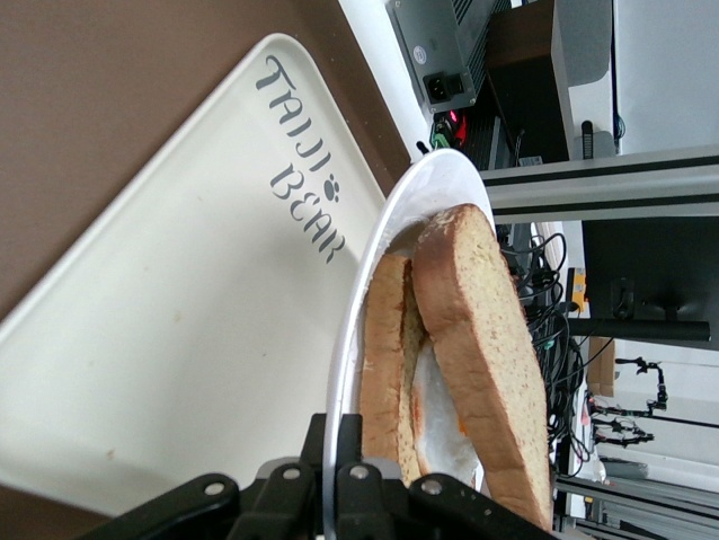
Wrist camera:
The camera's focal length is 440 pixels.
Input: Work out how far the surface at (314,475) is from the camera's viewpoint. I need it in inches. Number only.
Output: 4.9
Input: Can you tell how far the surface at (343,233) is from the camera (inches)? Number only.
Output: 13.1
Input: Farther one, the surface at (366,38) or the surface at (228,353)?
Output: surface at (366,38)
Input: If you stretched a string from the surface at (87,486) straight to the surface at (343,233), how long would it be (inches)? Number only.
Output: 8.6
Input: Depth ordering question: the surface at (619,124) in front of the surface at (150,197) relative to the camera? Return a boolean.
Output: False
Input: Checking: how far is the surface at (87,486) from my camera right now (inches)? Number only.
Output: 6.9
Input: Tell me the distance between the surface at (228,353) and the surface at (619,124). I need it in inches. Number only.
Output: 89.7
